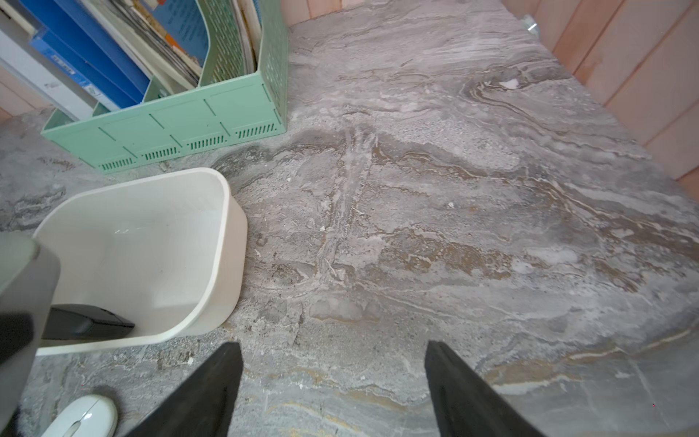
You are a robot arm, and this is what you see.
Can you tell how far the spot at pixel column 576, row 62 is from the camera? Roughly 360 millimeters.
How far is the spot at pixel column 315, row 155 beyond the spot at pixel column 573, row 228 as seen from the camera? Roughly 106 millimeters.
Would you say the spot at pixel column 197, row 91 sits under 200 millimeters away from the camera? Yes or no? No.
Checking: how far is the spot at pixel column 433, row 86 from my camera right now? Roughly 350 millimeters.
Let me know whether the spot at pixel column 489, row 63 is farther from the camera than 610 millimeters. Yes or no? No.
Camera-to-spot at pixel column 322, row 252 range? Roughly 271 millimeters.
